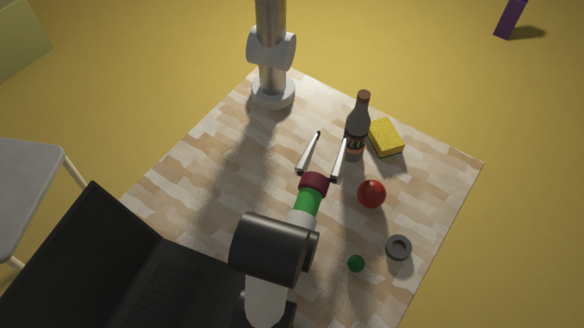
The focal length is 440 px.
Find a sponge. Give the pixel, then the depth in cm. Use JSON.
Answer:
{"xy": [385, 138], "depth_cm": 117.1}

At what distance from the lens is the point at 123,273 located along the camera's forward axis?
0.948 metres

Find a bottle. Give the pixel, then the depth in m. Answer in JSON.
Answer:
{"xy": [358, 127], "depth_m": 1.050}

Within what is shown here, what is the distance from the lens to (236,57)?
2.465 meters

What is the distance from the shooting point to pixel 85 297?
881 millimetres

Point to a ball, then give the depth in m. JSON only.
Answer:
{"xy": [355, 263], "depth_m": 0.971}

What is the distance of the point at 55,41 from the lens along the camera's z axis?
252.4 centimetres

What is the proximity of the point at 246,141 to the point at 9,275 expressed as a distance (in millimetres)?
1244

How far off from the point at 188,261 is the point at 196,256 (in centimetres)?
2.1

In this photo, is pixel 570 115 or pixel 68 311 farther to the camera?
pixel 570 115

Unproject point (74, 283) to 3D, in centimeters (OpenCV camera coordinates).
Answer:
(-42.5, 23.4, 86.4)

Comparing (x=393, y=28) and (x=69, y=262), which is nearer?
(x=69, y=262)

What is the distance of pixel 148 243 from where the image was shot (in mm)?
999

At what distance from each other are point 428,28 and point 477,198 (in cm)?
116.3

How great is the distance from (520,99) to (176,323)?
2112 mm

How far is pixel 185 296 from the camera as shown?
37.56 inches

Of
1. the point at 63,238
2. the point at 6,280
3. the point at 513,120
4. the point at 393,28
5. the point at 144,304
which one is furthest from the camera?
the point at 393,28

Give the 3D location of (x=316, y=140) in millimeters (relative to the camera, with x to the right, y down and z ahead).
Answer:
(59, -58, 1074)

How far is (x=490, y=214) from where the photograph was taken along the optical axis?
6.321 feet

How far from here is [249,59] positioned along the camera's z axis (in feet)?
3.763
